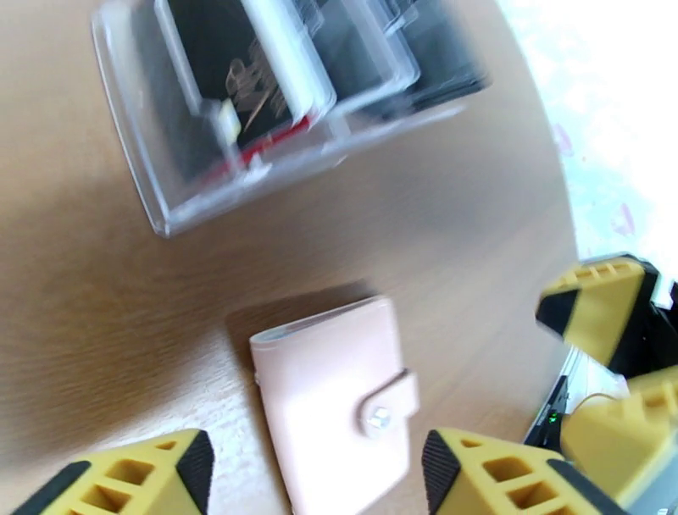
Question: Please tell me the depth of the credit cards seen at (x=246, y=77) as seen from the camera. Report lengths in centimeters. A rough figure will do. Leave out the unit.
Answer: 9

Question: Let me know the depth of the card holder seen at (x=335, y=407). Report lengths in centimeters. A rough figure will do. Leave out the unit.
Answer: 15

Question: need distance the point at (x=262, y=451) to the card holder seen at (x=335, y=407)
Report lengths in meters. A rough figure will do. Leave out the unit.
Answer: 0.04

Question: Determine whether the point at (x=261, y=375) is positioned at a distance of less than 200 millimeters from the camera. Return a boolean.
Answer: true

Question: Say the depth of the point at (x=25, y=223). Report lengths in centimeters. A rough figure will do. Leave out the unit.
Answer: 9

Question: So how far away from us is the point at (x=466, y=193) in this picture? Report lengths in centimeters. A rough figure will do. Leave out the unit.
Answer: 24

